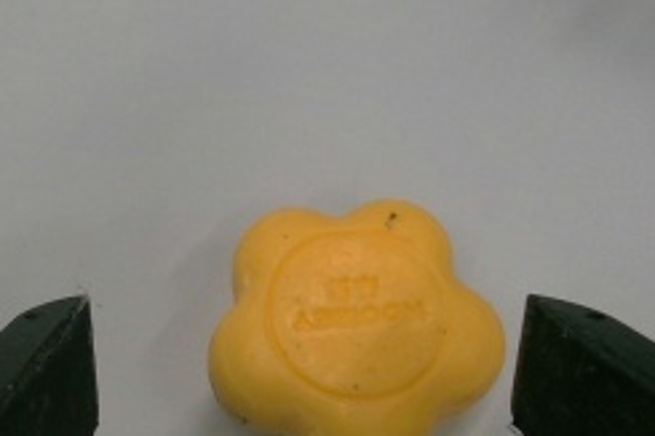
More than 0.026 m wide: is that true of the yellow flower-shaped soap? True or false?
True.
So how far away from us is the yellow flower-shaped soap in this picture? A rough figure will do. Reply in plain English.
The z-distance from the camera to the yellow flower-shaped soap is 0.12 m.
